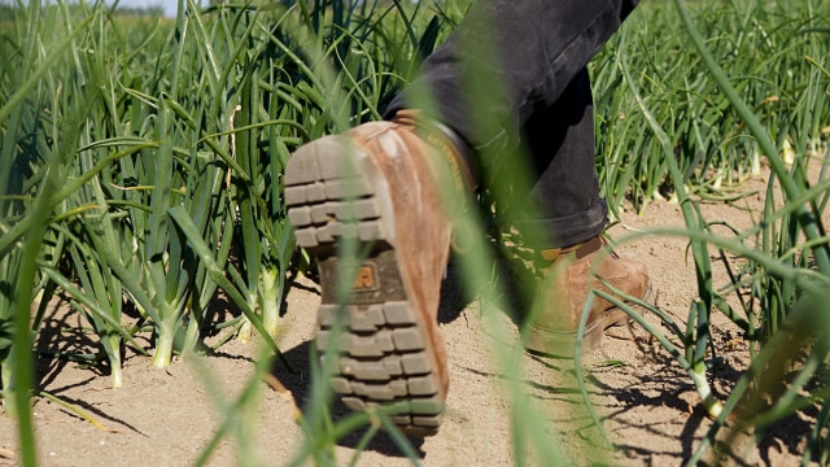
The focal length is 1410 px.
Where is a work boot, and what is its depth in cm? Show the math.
Position in the image: (379, 262)
Edges: (366, 125), (407, 433)
Size in the image = sqrt((407 - 366)^2 + (433 - 125)^2) = 311 px
Real size ≈ 28.0 cm
Depth = focal length * real size / size in the image = 1410 * 28.0 / 311 = 126.9 cm
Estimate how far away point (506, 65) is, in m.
1.378
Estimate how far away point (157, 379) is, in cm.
156.9
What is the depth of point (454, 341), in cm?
171.3
